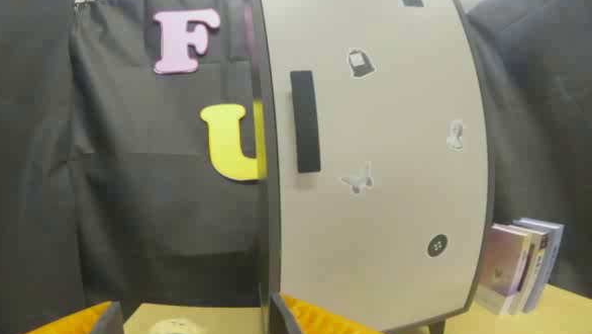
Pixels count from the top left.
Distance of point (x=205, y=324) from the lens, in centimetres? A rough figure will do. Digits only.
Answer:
90
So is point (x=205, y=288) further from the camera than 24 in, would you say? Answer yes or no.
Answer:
yes
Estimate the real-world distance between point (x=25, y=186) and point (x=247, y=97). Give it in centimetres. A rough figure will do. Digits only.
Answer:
113
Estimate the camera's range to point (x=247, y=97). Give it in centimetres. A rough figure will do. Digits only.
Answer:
155
